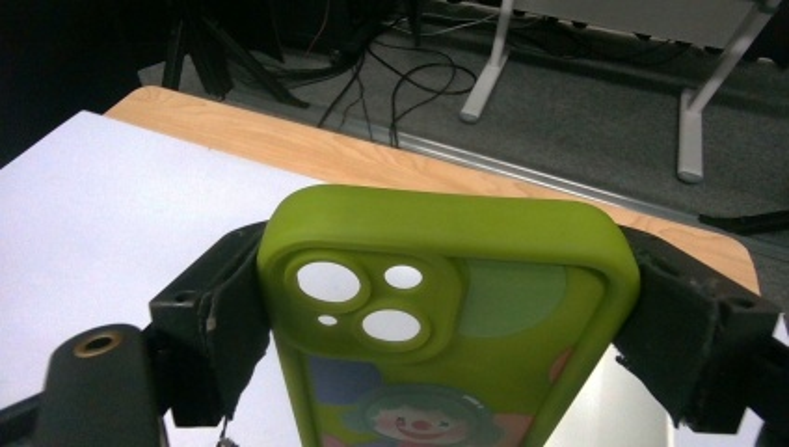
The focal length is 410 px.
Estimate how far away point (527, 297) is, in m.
0.077
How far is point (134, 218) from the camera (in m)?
0.416
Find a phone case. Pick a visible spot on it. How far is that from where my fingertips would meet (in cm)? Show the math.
Where the fingertips would meet: at (425, 246), depth: about 11.2 cm
Phone case: at (451, 300), depth: about 7.6 cm
Ahead = object depth - fingertip depth = 7.6 - 11.2 = -3.6 cm
Right of the fingertips: about 0.2 cm
Down from the fingertips: about 0.8 cm
Total distance = sqrt(ahead^2 + right^2 + down^2) = sqrt((-3.6)^2 + 0.2^2 + 0.8^2) = 3.7 cm
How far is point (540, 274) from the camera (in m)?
0.073
